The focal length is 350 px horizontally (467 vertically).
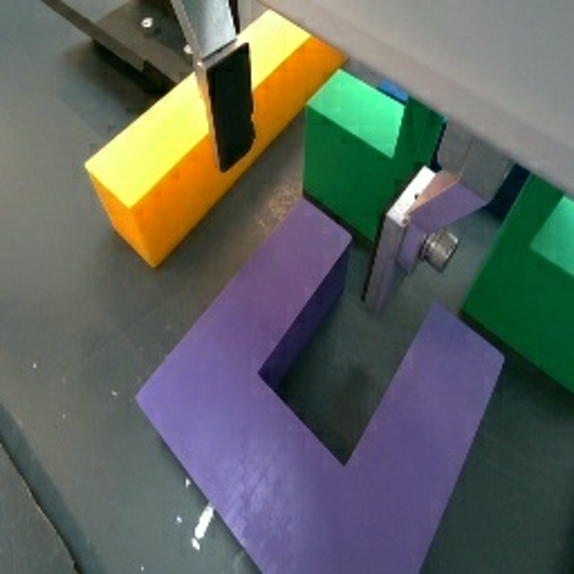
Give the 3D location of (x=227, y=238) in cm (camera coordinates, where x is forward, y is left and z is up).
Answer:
(19.9, 3.0, 2.0)

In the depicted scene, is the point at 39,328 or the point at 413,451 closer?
the point at 413,451

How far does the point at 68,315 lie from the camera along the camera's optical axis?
0.179 m

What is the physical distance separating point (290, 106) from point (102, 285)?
0.144 meters

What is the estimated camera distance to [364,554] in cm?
10.7

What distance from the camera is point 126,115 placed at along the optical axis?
0.249 meters

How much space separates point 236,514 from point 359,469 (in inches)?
1.66

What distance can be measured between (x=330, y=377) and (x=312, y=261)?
42 mm

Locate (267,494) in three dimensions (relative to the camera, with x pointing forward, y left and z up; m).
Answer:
(0.114, 0.004, -0.051)

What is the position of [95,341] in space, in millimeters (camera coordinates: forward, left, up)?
(173, 92, -21)

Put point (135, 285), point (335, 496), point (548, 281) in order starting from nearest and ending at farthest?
point (335, 496), point (548, 281), point (135, 285)

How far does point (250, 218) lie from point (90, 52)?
198 millimetres

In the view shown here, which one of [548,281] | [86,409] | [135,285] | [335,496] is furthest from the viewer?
[135,285]

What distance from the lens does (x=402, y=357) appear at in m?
0.166

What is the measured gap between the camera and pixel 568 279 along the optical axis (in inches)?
5.18

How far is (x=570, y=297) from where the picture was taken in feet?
0.441

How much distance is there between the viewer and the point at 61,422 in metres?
0.156

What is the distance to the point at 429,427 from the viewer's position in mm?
123

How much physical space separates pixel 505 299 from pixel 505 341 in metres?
0.021

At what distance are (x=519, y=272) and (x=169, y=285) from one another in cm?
16.4

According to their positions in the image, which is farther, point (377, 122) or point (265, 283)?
point (377, 122)

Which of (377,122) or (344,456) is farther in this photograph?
(377,122)

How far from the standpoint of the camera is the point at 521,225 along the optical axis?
0.439ft
